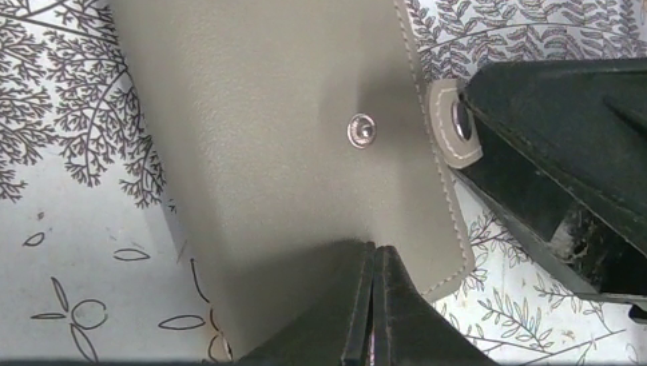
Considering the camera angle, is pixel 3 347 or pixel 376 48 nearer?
pixel 3 347

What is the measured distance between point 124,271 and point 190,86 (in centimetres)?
4.4

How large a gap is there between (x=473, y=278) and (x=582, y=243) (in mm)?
36

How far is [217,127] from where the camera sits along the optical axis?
136mm

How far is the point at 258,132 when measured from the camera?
141 mm

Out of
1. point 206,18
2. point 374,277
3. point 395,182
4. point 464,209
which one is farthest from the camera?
point 464,209

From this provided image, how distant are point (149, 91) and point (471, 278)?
0.115 m

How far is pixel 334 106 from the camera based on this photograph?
15.3cm

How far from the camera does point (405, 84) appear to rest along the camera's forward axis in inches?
6.59

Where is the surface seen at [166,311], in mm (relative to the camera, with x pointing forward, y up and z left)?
(137, -30, 36)

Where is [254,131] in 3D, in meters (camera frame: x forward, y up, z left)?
(0.140, 0.012, 0.016)

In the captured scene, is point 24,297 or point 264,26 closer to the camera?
point 24,297

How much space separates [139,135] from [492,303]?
0.124 meters

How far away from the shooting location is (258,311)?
0.145m

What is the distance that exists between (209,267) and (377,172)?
5.2 cm

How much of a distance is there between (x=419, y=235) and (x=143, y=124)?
0.255 feet

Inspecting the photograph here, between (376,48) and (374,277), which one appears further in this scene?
(376,48)

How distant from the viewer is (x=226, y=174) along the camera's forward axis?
5.44 inches

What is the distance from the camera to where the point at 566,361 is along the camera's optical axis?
0.683 ft

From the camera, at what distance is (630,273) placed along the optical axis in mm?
169

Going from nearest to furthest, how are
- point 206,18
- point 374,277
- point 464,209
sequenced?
point 374,277 < point 206,18 < point 464,209

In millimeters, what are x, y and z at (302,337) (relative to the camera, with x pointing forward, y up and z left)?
(87, -23, 3)

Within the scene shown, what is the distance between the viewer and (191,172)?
0.136 meters
